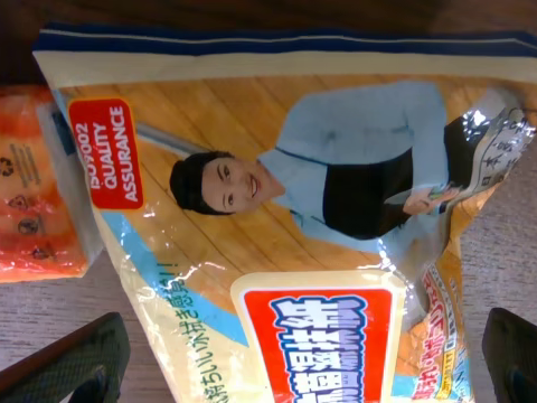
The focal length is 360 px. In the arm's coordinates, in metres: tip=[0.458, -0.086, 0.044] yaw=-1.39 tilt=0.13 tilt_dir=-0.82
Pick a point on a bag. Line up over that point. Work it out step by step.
Bag: pixel (18, 227)
Going straight down, the gripper lands at: (300, 301)
Offset right in the image ~ -0.075 m
Offset up in the image ~ 0.024 m
Image right, in the arm's axes = (cos(yaw), sin(yaw)) = (cos(-1.39), sin(-1.39)) = (0.180, -0.984)
Image up, in the arm's axes = (-sin(yaw), cos(yaw)) = (0.984, 0.180)
Move = offset right * image right + offset up * image up = -0.075 * (0.180, -0.984) + 0.024 * (0.984, 0.180) = (0.010, 0.078) m
New position = tip + move = (0.458, -0.086) + (0.010, 0.078) = (0.468, -0.008) m
Distance to move = sqrt(0.010**2 + 0.078**2) = 0.079 m
Lined up to begin with (within 0.02 m)? 0.079 >= 0.02, so no
